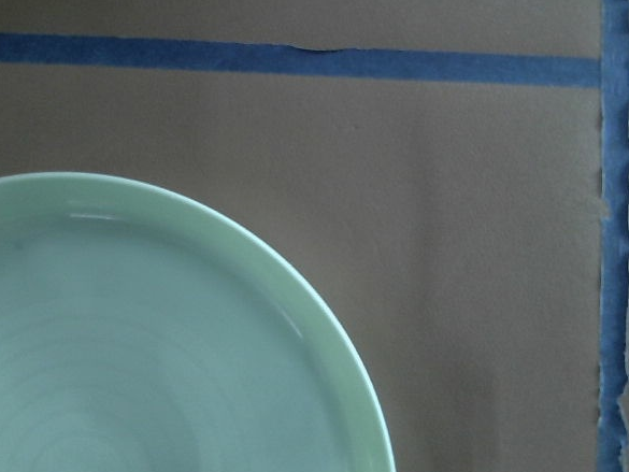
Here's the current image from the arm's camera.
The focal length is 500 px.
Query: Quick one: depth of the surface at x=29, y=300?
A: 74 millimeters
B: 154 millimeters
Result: B
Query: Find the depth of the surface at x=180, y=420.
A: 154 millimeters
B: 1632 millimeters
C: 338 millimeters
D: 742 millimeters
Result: A
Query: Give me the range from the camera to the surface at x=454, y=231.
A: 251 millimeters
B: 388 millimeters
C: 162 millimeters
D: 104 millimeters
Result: C
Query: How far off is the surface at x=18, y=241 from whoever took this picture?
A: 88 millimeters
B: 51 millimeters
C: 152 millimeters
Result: C
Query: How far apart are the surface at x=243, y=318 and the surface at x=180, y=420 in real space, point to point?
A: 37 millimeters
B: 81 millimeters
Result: A
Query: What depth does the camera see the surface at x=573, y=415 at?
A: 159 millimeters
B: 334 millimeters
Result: A
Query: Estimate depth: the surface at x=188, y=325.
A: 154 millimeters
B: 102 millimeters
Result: A
